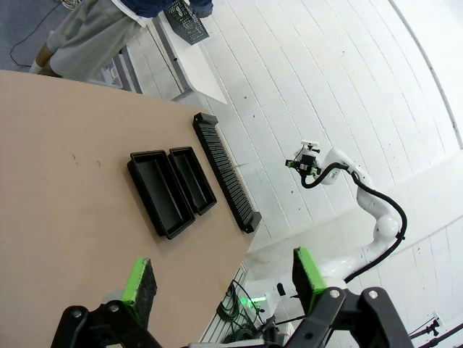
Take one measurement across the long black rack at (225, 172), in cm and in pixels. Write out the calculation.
Actual span ≈ 47.9 cm
Opposite edges: (200, 113), (254, 230)
Span in pixels = √((254 − 200)² + (230 − 113)²) = 129 px
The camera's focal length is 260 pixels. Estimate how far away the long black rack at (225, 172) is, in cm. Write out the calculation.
Depth = focal length × actual span ÷ span in pixels = 260 × 47.9 ÷ 129 = 96.5 cm
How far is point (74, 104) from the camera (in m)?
0.429
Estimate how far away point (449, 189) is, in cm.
166.1
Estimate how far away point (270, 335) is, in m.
1.041
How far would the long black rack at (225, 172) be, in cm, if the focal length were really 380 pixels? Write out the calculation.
Depth = focal length × actual span ÷ span in pixels = 380 × 47.9 ÷ 129 = 141.1 cm
